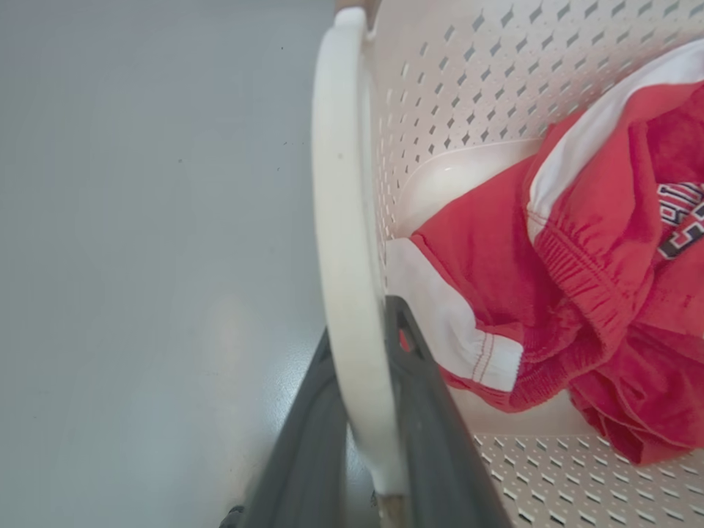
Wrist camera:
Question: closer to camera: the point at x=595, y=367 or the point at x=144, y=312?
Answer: The point at x=595, y=367.

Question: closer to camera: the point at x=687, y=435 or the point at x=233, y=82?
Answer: The point at x=687, y=435.

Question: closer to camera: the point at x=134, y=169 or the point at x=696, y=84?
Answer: The point at x=696, y=84.

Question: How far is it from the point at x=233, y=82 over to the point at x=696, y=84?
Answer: ~41.5 centimeters.

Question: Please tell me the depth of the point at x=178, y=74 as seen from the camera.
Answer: ~41.1 centimeters.

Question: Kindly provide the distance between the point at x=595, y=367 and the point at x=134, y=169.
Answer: ~45.2 centimeters.

